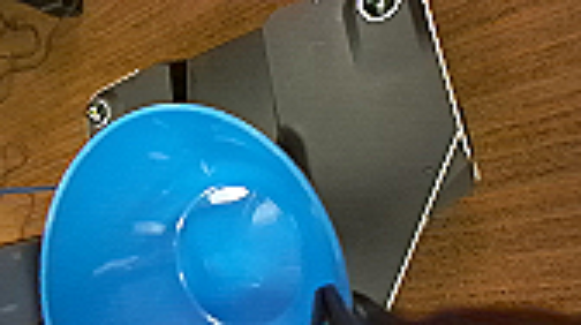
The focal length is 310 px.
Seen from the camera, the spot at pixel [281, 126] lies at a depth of 46.1 centimeters.
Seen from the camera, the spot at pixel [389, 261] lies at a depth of 37.2 centimeters.
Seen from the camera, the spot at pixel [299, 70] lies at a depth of 46.0 centimeters.
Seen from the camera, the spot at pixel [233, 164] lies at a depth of 18.0 centimeters.
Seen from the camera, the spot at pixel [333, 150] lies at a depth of 42.6 centimeters.
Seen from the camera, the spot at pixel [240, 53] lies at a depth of 55.7 centimeters.
